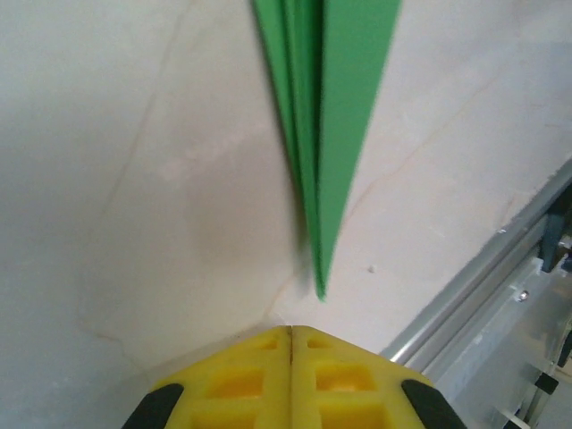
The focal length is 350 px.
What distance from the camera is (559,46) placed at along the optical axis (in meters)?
0.143

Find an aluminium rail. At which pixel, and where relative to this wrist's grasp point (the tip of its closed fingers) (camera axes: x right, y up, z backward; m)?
(483, 295), offset (0.117, -0.014, -0.117)

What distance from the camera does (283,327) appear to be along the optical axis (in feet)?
0.288

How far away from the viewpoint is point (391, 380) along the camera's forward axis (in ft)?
0.209

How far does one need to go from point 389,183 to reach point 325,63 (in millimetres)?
50

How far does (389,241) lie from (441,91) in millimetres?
51

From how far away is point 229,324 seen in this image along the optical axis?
0.089 metres

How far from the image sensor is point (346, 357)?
0.239 ft

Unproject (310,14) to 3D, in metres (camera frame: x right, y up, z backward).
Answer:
(0.005, 0.038, -0.066)

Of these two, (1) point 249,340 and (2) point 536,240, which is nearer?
(1) point 249,340

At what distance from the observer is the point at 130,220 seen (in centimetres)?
6.3

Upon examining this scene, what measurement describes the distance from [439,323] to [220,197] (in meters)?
0.155

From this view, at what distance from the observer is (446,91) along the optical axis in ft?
0.351

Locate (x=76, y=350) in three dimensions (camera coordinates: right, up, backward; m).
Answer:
(-0.040, -0.026, -0.066)

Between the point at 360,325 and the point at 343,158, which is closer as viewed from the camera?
the point at 343,158

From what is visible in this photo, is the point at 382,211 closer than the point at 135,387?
No

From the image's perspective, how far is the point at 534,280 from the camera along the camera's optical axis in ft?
0.931

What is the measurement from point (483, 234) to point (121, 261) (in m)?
0.172
